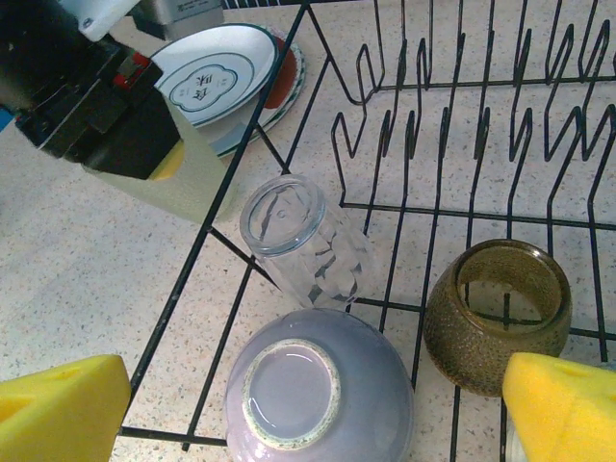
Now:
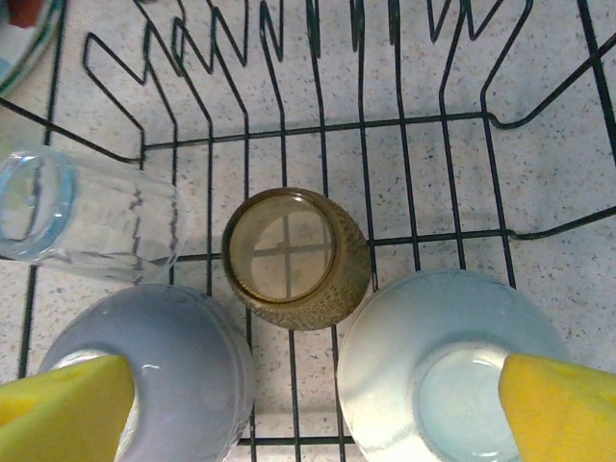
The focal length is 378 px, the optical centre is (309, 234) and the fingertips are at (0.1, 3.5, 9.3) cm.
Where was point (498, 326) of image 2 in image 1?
out of view
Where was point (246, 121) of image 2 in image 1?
[438, 200]
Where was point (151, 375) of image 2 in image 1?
[352, 380]
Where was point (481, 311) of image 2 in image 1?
out of view
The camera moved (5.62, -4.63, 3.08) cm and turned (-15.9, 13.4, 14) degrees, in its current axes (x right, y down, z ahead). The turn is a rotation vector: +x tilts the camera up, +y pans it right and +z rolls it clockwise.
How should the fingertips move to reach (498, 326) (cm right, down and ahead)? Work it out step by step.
Same point in image 1: out of view, so can't triangulate
Depth by eye ≈ 15.2 cm
Right of the camera = (x - centre x) * depth / focal length = (498 - 309) * 15.2 / 378 = 7.6 cm
Down from the camera = (y - centre y) * depth / focal length = (326 - 234) * 15.2 / 378 = 3.7 cm
Offset = (right, down, depth) - fingertips = (7.6, 3.7, 15.2) - (0.1, 3.5, 9.3) = (7.5, 0.2, 5.9) cm
Between the fingers? no
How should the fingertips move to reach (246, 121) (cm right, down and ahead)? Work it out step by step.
Same point in image 1: (438, 200)
Lens distortion: small
Corrected for the turn = (438, 200) rotated by (15.9, -13.4, -14) degrees = (326, 73)
Disparity in x = 326 - 246 = 80 px
Pixels from centre = 326 - 309 = 17 px
Depth = (focal length * move right - pixels from centre * move ahead) / disparity = (378 * 5.62 - 17 * 3.08) / 80 = (2124.36 - 52.36) / 80 = 2072 / 80 = 25.9 cm
Right of the camera = (x - centre x) * depth / focal length = (246 - 309) * 25.9 / 378 = -4.3 cm
Down from the camera = (y - centre y) * depth / focal length = (121 - 234) * 25.9 / 378 = -7.7 cm
Offset = (right, down, depth) - fingertips = (-4.3, -7.7, 25.9) - (0.1, 3.5, 9.3) = (-4.4, -11.2, 16.6) cm
Between the fingers? no
